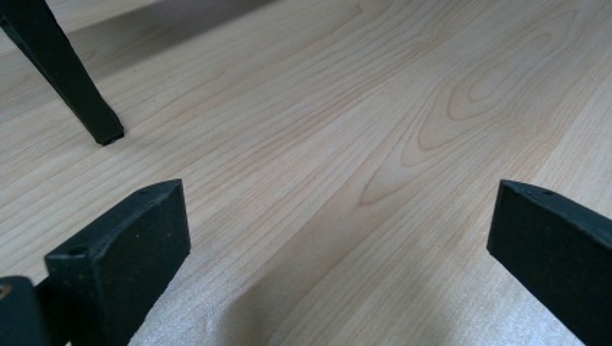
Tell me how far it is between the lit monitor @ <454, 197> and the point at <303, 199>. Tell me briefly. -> This photo doesn't show any lit monitor.
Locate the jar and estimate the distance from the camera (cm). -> I can't tell, because I don't see any jar.
